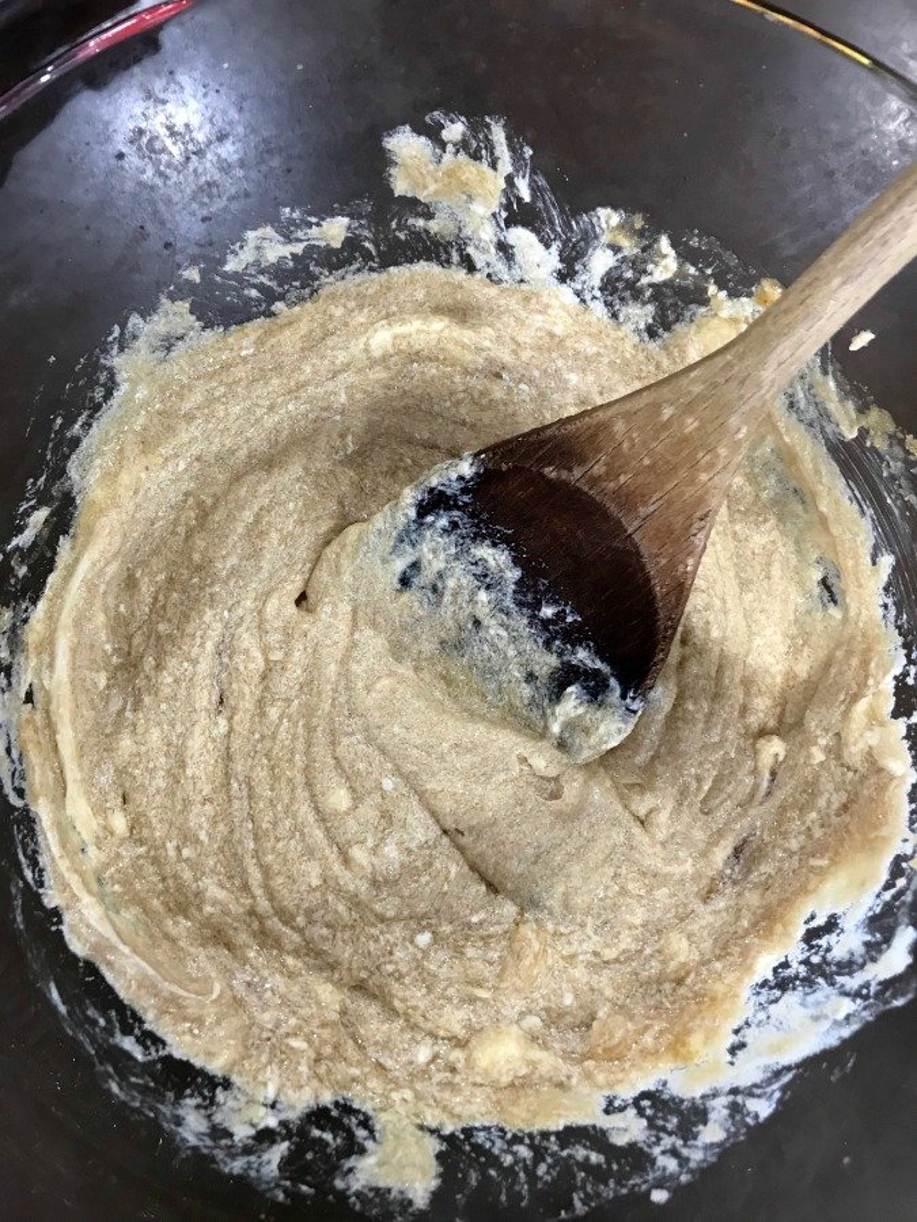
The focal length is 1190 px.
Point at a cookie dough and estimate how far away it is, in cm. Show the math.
Location: (393, 790)
Edges: (60, 553), (841, 899)
Span in pixels = √((841 - 60)² + (899 - 553)²) = 854 px
Physical span ≈ 18.5 cm
Distance = focal length · physical span / span in pixels = 1190 · 18.5 / 854 = 25.8 cm
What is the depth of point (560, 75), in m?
0.24
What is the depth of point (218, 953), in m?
0.24
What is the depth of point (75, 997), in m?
0.23
